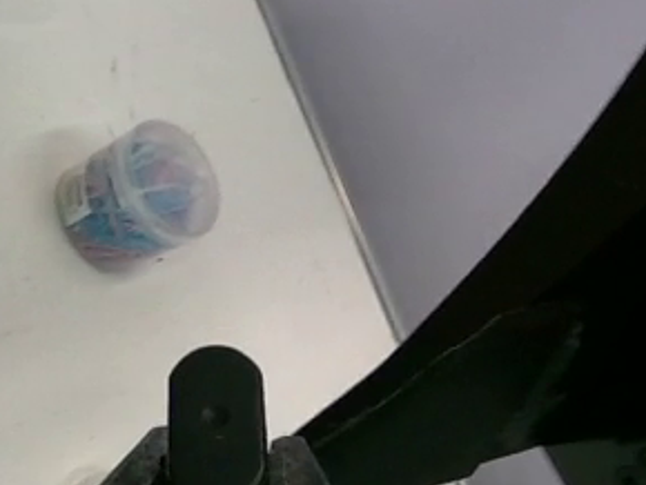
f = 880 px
**When you look at this picture and think about how far things are from the camera, which would you say is nearer, the spot at (172, 212) or the spot at (415, 241)? Tell me briefly.**
Should be the spot at (172, 212).

**Please compute the straight-line distance between the spot at (110, 152) and the spot at (491, 112). Tell me briefly.**
They're about 12 in apart.

**does the spot at (141, 159) exceed 11 in in distance from the camera
(yes/no)**
Yes.

**Tell me the distance from the viewpoint to the spot at (110, 152). Tell me briefly.**
About 16 in from the camera.

**Where along the depth axis is the spot at (70, 32), counting from the camera? Tell me briefly.**
That's 18 in.

**Is the spot at (491, 112) out past 10 in from the camera? (yes/no)**
Yes.

**how far is it the spot at (415, 241) to the spot at (70, 32)
Tell me briefly.**
Around 12 in, point to point.

**What's the depth to the spot at (511, 65)? Tell me briefly.**
That's 24 in.

